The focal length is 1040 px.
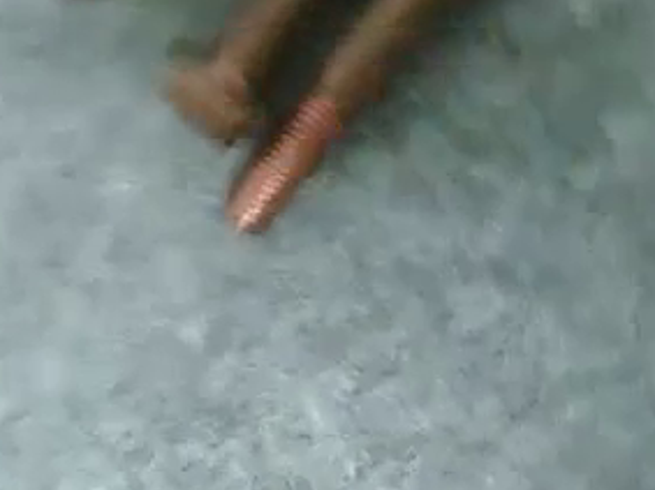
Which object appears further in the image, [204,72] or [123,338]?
[123,338]

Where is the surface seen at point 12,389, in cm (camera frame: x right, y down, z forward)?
(-5.9, 2.8, 20.1)

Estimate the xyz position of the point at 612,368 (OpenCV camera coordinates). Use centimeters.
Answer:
(5.1, 2.2, 18.3)

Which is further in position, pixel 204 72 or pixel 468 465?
pixel 468 465

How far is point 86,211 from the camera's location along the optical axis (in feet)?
0.632

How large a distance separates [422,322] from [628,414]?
0.135 ft

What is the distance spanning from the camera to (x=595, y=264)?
0.592ft

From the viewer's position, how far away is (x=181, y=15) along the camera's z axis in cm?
18.4

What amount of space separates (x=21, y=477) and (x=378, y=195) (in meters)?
0.089

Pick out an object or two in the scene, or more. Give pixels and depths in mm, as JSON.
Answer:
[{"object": "copper bolt", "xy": [376, 31], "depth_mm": 169}]

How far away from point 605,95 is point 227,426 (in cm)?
9.0

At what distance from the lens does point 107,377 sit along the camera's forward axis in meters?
0.198

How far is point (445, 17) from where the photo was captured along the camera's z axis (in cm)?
17.8

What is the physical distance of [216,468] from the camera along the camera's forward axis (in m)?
0.198

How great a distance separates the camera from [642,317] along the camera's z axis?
7.11 inches

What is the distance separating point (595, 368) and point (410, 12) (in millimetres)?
70

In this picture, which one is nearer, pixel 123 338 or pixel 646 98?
pixel 646 98

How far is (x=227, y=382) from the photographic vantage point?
0.637 ft
